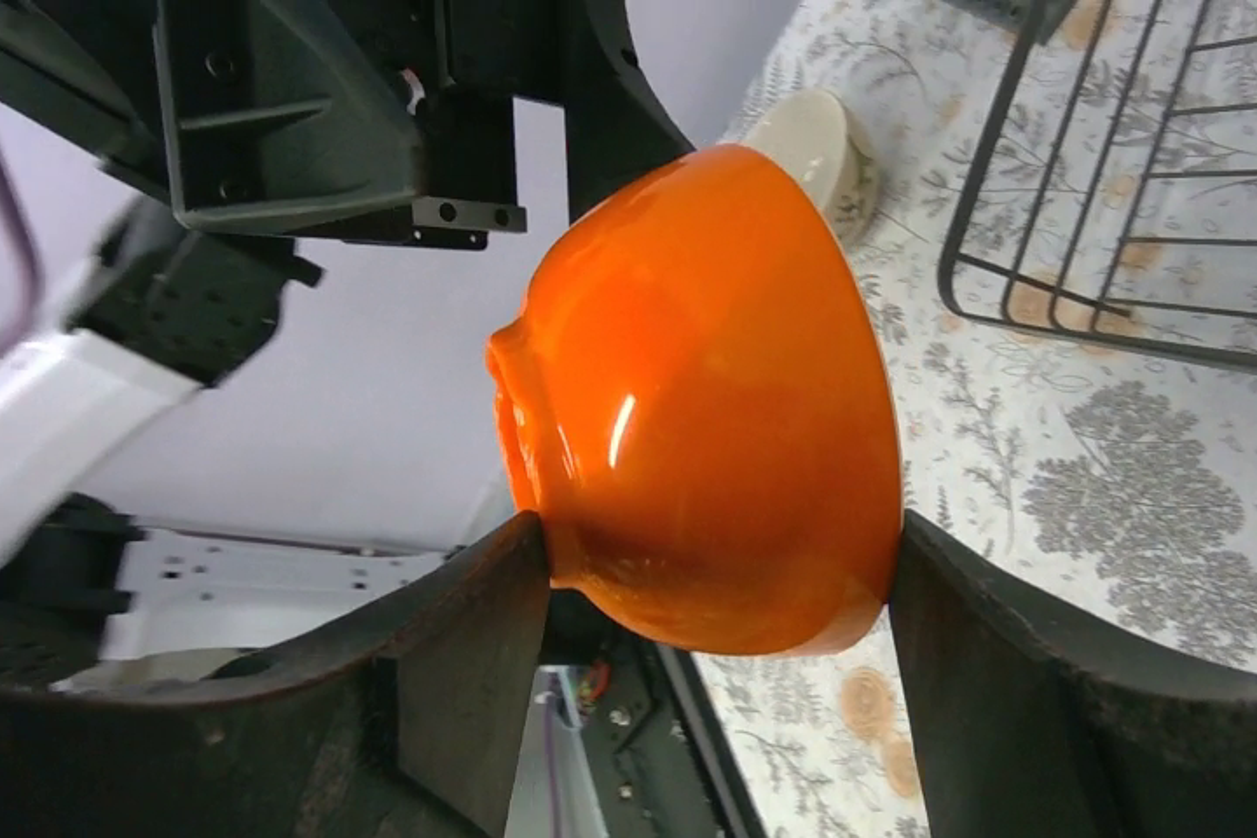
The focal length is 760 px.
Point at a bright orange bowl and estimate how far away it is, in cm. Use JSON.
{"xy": [697, 418], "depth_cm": 12.0}
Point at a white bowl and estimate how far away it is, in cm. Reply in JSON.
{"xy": [805, 131], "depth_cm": 50.1}
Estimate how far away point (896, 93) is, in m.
0.516
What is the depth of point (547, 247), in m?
0.740
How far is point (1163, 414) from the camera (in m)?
0.339
